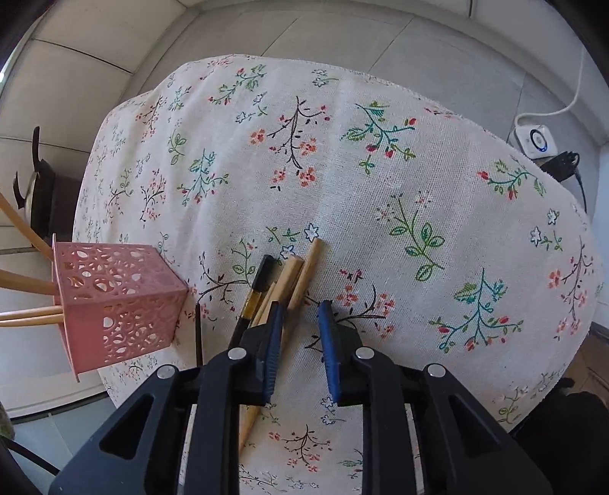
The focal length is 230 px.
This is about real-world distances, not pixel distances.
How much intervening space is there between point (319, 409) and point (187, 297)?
12.8cm

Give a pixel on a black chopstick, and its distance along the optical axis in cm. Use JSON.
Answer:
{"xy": [259, 289], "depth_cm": 13.8}

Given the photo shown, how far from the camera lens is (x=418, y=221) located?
107 millimetres

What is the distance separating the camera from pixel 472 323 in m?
0.095

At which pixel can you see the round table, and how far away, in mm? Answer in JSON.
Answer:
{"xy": [419, 171], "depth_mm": 104}

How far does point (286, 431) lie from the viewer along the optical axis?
139 mm

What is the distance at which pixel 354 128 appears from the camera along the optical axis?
0.116m

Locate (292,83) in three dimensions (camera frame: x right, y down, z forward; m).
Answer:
(-0.006, -0.114, 0.129)

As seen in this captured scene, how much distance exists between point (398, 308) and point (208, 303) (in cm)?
12.5

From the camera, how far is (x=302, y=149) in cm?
12.8

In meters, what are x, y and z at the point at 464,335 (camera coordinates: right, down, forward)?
(0.086, 0.044, 0.097)

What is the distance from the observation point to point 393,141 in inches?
4.26

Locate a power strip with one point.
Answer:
(537,141)

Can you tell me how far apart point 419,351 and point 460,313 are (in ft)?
0.098

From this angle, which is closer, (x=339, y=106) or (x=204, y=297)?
(x=339, y=106)

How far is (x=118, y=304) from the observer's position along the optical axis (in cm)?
11.1

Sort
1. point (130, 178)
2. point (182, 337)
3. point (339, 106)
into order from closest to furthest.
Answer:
point (339, 106), point (182, 337), point (130, 178)

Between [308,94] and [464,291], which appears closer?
[464,291]

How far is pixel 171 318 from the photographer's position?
165mm

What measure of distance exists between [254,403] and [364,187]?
0.109 m
